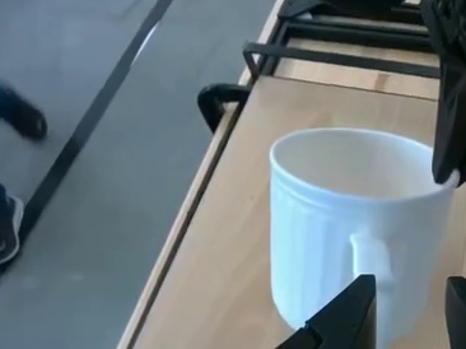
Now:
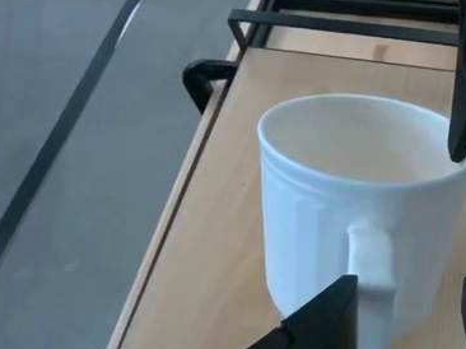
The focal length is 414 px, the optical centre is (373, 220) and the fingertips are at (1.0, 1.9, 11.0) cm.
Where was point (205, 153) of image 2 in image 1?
[217, 170]
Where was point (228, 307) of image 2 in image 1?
[234, 310]
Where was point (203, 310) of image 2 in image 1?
[210, 312]
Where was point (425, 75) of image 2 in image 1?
[418, 105]
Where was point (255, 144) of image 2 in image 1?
[265, 164]
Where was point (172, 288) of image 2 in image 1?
[183, 292]
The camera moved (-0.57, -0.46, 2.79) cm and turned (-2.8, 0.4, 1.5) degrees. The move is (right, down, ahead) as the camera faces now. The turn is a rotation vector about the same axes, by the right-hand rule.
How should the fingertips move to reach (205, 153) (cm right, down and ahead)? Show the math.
Match in image 1: (217, 170)
Lens distortion: small
Corrected for the turn = (217, 170) rotated by (2.8, -0.4, -1.5) degrees = (211, 153)
Shift in x = 211 − 205 = 6 px, too small to triangulate
Depth ≈ 29.4 cm
Right of the camera = (x − centre x) × depth ÷ focal length = (205 − 373) × 29.4 ÷ 414 = -11.9 cm
Down from the camera = (y − centre y) × depth ÷ focal length = (153 − 220) × 29.4 ÷ 414 = -4.8 cm
Offset = (right, down, depth) − fingertips = (-11.9, -4.8, 29.4) − (1.0, 1.9, 11.0) = (-12.9, -6.7, 18.4) cm
Is that point where the fingertips would close? no
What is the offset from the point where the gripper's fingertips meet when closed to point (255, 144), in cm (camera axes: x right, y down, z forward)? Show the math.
Match in image 1: (265, 164)
Lens distortion: small
Corrected for the turn = (265, 164) rotated by (2.8, -0.4, -1.5) degrees = (259, 146)
Shift in x = 259 − 255 = 4 px, too small to triangulate
Depth ≈ 29.4 cm
Right of the camera = (x − centre x) × depth ÷ focal length = (255 − 373) × 29.4 ÷ 414 = -8.4 cm
Down from the camera = (y − centre y) × depth ÷ focal length = (144 − 220) × 29.4 ÷ 414 = -5.4 cm
Offset = (right, down, depth) − fingertips = (-8.4, -5.4, 29.4) − (1.0, 1.9, 11.0) = (-9.4, -7.3, 18.4) cm
Is that point where the fingertips would close? no
